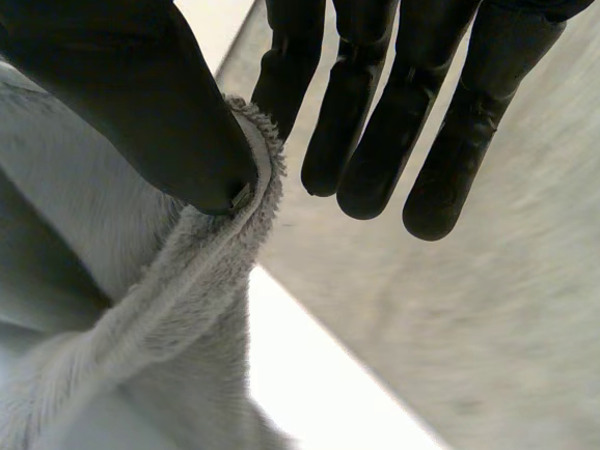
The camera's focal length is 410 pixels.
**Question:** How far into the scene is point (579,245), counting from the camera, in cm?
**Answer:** That's 52.7 cm.

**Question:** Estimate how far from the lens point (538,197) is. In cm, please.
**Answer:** Somewhere near 55.8 cm.

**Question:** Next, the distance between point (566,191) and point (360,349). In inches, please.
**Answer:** About 15.3 in.

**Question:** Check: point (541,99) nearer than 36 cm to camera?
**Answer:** no

